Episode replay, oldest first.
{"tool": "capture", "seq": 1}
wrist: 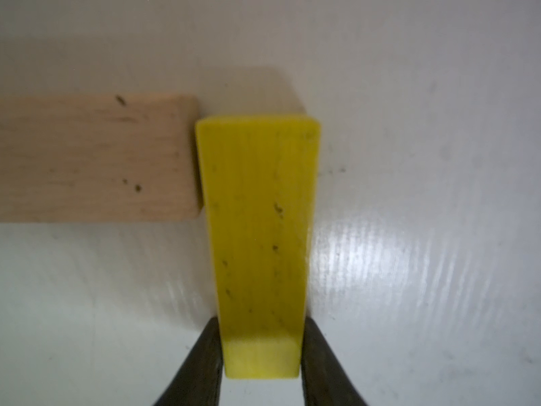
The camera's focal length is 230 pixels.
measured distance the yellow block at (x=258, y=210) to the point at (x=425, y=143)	2.0 inches
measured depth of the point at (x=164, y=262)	3.1 inches
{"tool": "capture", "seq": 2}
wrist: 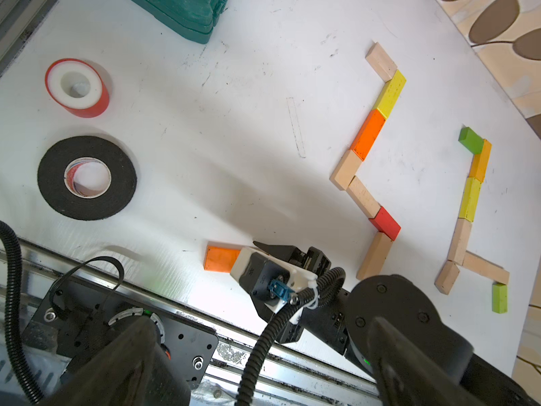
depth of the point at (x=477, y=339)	20.9 inches
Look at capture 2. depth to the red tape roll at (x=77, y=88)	9.3 inches
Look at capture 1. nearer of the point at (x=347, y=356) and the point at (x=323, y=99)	the point at (x=323, y=99)
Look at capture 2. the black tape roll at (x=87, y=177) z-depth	9.8 inches
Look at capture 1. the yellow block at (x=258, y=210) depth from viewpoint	2.4 inches
